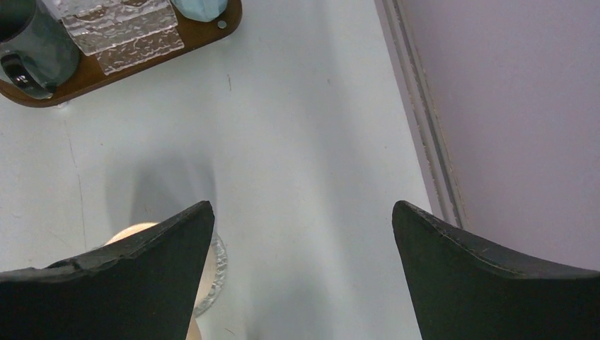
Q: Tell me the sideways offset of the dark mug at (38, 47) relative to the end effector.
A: 10.1 in left.
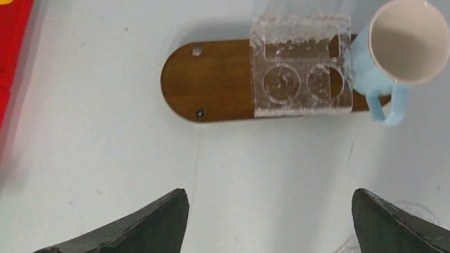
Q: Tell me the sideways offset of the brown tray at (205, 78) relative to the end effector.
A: 3.1 in left.
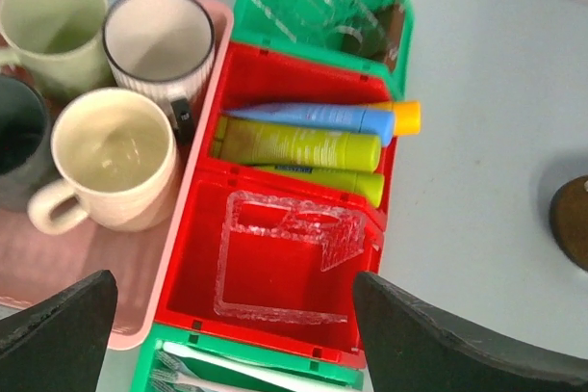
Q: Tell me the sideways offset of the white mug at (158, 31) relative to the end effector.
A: 2.5 in left.
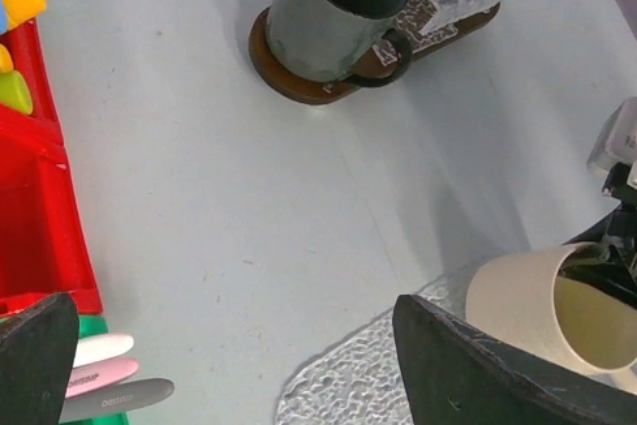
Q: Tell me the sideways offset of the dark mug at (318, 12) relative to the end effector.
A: 2.3 in right.
